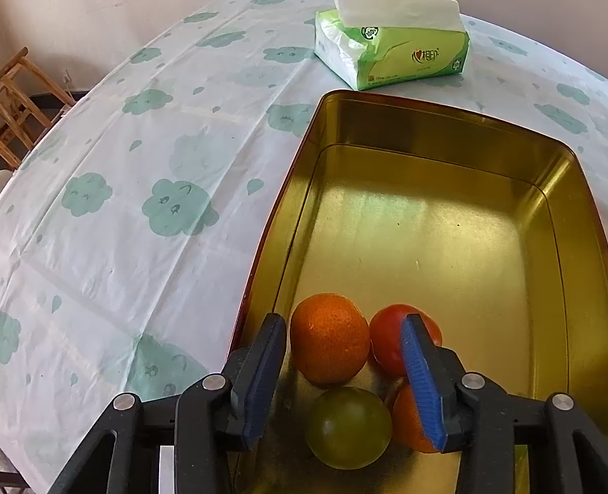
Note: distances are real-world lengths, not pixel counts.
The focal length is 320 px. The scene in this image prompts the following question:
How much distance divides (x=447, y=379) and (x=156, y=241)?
0.603 feet

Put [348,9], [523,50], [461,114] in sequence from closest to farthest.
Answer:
[461,114] → [348,9] → [523,50]

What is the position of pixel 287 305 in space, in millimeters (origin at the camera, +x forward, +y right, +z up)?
(164, -9, -31)

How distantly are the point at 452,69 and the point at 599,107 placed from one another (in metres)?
0.25

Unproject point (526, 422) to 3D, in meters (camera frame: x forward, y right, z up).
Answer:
(0.056, 0.055, -0.046)

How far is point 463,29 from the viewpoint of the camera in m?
0.22

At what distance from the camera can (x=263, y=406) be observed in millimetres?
80

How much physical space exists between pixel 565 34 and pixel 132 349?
91.5 cm

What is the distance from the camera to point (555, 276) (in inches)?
6.14

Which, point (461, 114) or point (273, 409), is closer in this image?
point (273, 409)

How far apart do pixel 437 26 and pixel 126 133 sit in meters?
0.31

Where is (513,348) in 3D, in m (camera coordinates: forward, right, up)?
(0.140, 0.114, -0.058)

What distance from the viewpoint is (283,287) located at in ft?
0.55

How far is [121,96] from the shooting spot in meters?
0.30

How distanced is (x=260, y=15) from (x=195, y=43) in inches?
4.49

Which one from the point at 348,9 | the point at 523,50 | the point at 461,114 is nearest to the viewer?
the point at 461,114

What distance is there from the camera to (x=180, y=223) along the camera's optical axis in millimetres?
197

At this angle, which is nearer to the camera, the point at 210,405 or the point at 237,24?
the point at 210,405

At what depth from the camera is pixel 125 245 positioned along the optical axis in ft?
0.63

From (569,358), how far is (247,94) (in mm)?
322

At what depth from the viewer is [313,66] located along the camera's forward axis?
0.923 ft

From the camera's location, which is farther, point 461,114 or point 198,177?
point 198,177

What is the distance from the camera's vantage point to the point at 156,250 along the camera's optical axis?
0.617ft
